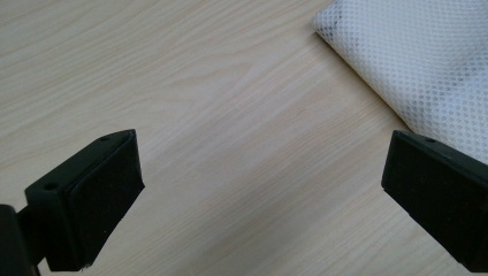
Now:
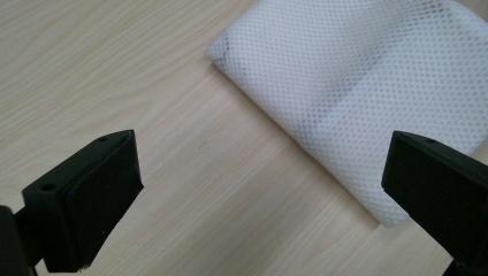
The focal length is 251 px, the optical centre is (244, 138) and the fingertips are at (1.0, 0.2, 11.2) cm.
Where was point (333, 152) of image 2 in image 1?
[445, 137]
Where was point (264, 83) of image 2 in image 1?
[376, 55]
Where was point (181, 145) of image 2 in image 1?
[280, 108]
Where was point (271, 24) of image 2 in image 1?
out of view
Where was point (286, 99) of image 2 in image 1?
[399, 74]
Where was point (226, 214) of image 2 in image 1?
[323, 182]
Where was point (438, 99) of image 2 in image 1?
out of view
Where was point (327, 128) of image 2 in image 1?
[443, 111]
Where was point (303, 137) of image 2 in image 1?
[411, 118]
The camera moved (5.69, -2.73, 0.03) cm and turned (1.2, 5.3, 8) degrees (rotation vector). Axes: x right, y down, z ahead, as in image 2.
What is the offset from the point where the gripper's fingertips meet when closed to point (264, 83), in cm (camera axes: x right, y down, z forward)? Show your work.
Same point in image 1: (376, 55)
Lens distortion: small
With the camera's turn undone = (376, 55) rotated by (-1.2, -5.3, -8) degrees = (335, 49)
Disparity in x = 335 - 264 = 71 px
Pixels from centre = 335 - 244 = 91 px
Depth = (focal length * move right - pixels from centre * move ahead) / disparity = (251 * 5.69 - 91 * 0.03) / 71 = (1428.19 - 2.73) / 71 = 1425.46 / 71 = 20.1 cm
Right of the camera = (x - centre x) * depth / focal length = (264 - 244) * 20.1 / 251 = 1.6 cm
Down from the camera = (y - centre y) * depth / focal length = (83 - 138) * 20.1 / 251 = -4.4 cm
Offset = (right, down, depth) - fingertips = (1.6, -4.4, 20.1) - (1.0, 0.2, 11.2) = (0.6, -4.6, 8.9) cm
Between the fingers? no
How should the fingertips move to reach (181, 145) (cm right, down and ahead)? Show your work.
Same point in image 1: (280, 108)
Lens distortion: small
With the camera's turn undone = (280, 108) rotated by (-1.2, -5.3, -8) degrees = (252, 110)
Disparity in x = 252 - 181 = 71 px
Pixels from centre = 252 - 244 = 8 px
Depth = (focal length * move right - pixels from centre * move ahead) / disparity = (251 * 5.69 - 8 * 0.03) / 71 = (1428.19 - 0.24) / 71 = 1427.95 / 71 = 20.1 cm
Right of the camera = (x - centre x) * depth / focal length = (181 - 244) * 20.1 / 251 = -5.0 cm
Down from the camera = (y - centre y) * depth / focal length = (145 - 138) * 20.1 / 251 = 0.6 cm
Offset = (right, down, depth) - fingertips = (-5.0, 0.6, 20.1) - (1.0, 0.2, 11.2) = (-6.0, 0.4, 8.9) cm
Between the fingers? no
